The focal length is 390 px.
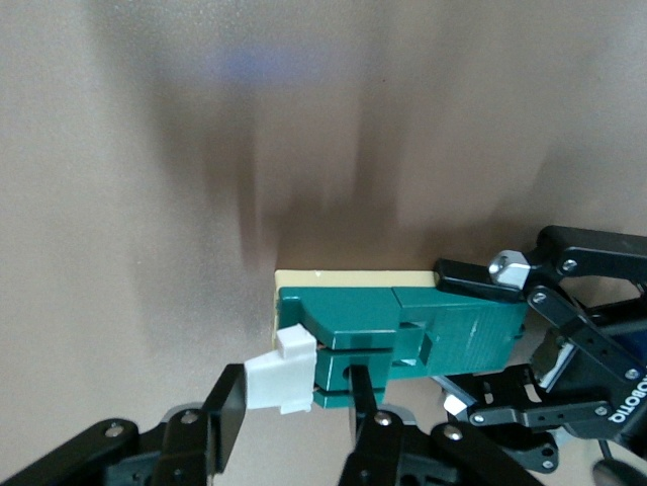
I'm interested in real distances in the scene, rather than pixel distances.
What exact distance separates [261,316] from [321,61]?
0.118 m

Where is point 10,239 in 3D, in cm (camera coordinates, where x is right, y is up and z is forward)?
(-12.7, 0.2, 15.6)

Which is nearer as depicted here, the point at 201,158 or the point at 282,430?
the point at 201,158

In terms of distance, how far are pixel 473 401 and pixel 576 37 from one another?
0.574ft

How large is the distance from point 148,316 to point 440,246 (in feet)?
0.469

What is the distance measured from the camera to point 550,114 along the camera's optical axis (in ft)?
0.558

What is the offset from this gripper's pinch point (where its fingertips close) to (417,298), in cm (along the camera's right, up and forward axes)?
(5.1, 3.6, 0.9)

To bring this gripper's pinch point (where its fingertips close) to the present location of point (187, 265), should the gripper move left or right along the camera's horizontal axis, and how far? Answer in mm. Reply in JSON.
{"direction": "left", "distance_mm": 51}

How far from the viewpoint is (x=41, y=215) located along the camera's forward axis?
15.4cm

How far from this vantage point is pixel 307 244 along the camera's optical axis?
179 millimetres

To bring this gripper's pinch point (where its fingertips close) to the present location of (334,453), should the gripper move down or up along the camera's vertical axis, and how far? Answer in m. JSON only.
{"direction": "down", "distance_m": 0.073}

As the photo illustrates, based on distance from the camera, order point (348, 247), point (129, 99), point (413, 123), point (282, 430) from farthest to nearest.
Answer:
1. point (282, 430)
2. point (348, 247)
3. point (413, 123)
4. point (129, 99)

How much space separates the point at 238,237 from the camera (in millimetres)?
172

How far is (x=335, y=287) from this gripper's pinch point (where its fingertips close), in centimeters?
4.5

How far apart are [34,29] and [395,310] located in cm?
16.3

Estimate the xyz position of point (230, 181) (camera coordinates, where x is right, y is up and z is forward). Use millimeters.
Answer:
(-39, 26, 161)

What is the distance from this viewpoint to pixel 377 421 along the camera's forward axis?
0.114 m

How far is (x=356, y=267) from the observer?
7.42 inches

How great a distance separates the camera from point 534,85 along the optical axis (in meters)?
0.163

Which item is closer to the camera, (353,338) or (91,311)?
(353,338)

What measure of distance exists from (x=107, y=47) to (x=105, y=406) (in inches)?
6.74

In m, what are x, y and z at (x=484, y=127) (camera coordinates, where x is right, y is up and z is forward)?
(0.068, 0.051, 0.168)

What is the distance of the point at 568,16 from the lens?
6.03 inches

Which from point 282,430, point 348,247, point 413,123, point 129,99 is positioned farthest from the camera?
point 282,430

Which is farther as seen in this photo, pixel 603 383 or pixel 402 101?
pixel 603 383

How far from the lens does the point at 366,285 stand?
177mm

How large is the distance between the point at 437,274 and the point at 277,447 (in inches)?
5.72
